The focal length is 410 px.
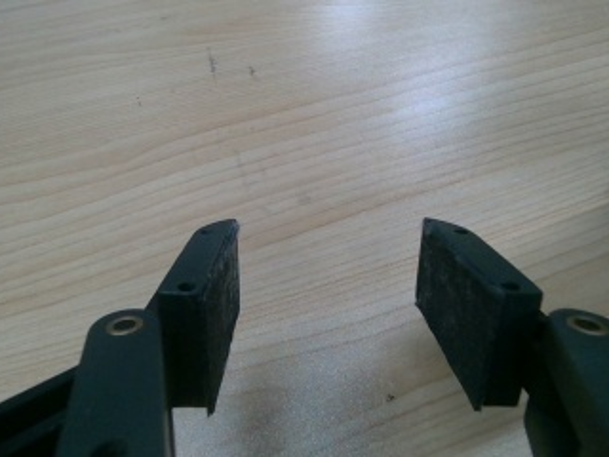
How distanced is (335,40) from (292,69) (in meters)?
0.039

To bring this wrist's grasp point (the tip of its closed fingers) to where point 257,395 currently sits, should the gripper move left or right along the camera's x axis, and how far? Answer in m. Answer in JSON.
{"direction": "left", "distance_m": 0.019}

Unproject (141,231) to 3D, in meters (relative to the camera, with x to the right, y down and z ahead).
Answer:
(-0.065, 0.001, 0.163)

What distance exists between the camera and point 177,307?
71 millimetres

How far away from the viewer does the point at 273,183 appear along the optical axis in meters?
0.176

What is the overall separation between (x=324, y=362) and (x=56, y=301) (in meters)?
0.098

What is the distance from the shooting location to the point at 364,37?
248mm

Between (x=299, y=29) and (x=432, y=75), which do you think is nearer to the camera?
(x=432, y=75)

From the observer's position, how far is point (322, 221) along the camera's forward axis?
0.162 meters

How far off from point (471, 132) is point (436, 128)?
0.59 inches

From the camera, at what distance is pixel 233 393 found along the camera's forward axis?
123 mm

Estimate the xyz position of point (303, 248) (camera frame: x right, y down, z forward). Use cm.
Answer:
(-0.1, 0.7, 15.5)

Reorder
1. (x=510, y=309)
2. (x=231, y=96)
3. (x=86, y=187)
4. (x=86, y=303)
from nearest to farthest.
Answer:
(x=510, y=309) < (x=86, y=303) < (x=86, y=187) < (x=231, y=96)

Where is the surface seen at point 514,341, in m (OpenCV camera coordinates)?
(0.036, 0.020, 0.073)

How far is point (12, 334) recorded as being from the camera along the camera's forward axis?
0.138 metres

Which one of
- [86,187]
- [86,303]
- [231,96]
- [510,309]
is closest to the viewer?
[510,309]

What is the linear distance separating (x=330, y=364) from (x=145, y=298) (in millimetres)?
68

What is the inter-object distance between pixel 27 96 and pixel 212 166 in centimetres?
13.4

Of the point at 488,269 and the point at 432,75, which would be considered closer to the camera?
the point at 488,269

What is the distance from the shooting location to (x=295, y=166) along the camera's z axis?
0.597 ft

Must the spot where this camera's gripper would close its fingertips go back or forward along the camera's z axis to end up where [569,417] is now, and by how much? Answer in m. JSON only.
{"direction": "back", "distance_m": 0.056}

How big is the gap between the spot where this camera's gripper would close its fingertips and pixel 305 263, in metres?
0.037

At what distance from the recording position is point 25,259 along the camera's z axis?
0.157m

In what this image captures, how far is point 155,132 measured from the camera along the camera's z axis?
20.2 centimetres

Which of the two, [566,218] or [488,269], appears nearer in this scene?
[488,269]

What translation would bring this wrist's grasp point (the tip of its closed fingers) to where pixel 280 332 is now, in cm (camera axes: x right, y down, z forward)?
(-1.3, 2.6, 2.0)

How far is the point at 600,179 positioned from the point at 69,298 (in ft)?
0.686
